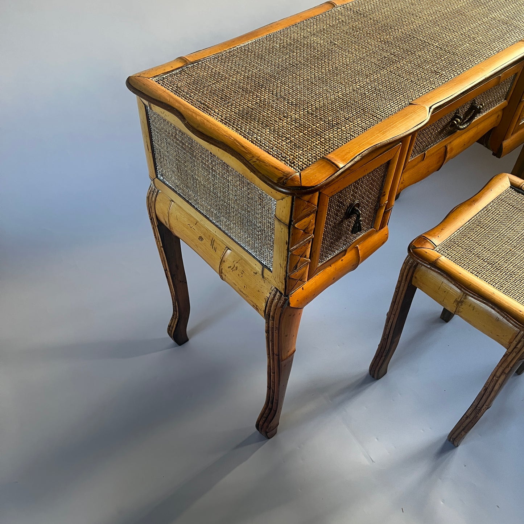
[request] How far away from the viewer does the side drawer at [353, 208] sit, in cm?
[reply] 161.4 centimetres.
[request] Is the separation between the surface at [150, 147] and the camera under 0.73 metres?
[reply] No.
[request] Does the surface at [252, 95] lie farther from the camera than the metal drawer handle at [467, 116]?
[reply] No.
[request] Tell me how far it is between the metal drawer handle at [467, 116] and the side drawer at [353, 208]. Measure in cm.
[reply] 44.4 centimetres.
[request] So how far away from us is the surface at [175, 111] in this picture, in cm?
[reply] 157.1 centimetres.
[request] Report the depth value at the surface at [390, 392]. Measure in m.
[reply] 2.088 metres.
